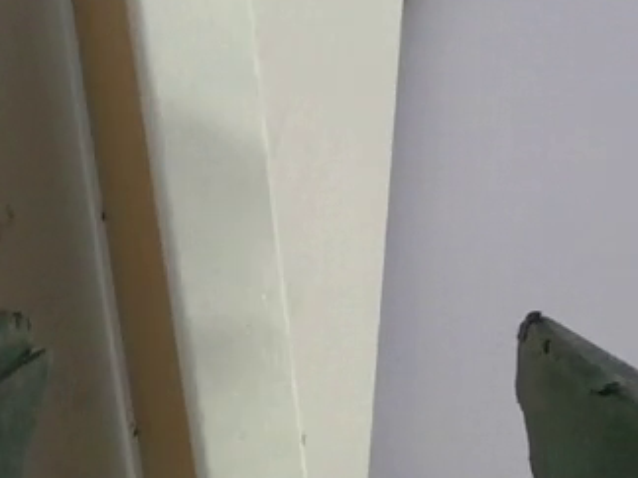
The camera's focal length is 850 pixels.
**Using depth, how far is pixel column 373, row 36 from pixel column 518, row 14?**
17.8cm

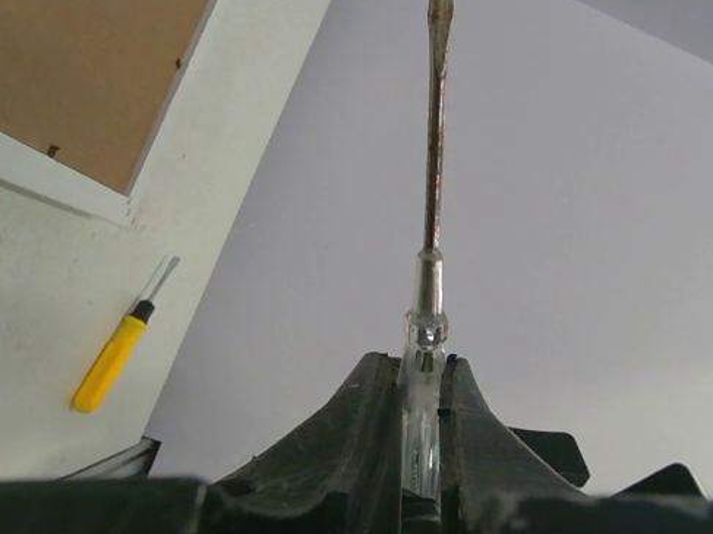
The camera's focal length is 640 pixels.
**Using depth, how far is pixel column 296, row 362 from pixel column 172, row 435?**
16.8cm

